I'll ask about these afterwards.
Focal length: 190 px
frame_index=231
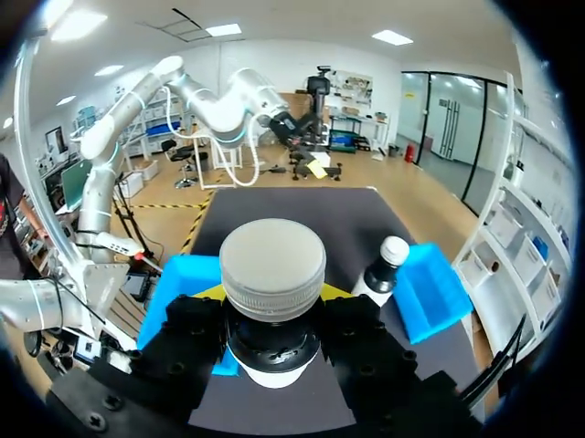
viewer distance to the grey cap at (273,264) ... 7.3 cm
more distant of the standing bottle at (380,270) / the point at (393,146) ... the point at (393,146)
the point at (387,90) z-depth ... 363.3 cm
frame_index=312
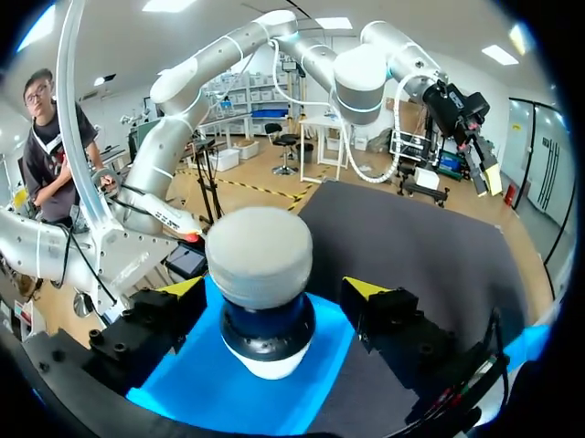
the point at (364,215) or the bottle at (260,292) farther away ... the point at (364,215)
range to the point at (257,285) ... 6.4 cm
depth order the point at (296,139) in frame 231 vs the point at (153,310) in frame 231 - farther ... the point at (296,139) in frame 231
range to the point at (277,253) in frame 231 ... 7.7 cm
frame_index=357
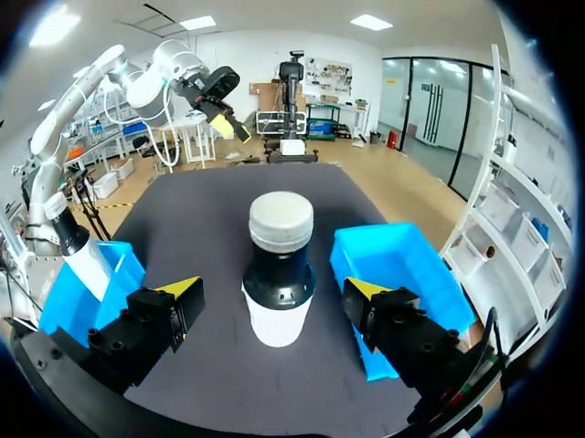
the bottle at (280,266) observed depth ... 12.4 cm
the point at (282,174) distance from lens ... 61.5 cm
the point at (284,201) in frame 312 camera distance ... 189.9 cm
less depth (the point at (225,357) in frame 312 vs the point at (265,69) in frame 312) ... the point at (225,357) in frame 312
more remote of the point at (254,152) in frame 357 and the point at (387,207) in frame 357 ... the point at (254,152) in frame 357
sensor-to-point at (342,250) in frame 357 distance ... 26.8 cm
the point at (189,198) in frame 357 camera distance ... 48.6 cm
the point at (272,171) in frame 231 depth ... 285.6 cm
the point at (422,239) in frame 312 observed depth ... 33.9 cm
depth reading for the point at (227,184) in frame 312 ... 226.6 cm
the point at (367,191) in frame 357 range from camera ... 210.8 cm
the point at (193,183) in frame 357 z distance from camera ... 55.5 cm
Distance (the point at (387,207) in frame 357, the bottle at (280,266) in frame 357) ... 208.0 cm
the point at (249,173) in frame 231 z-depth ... 277.8 cm
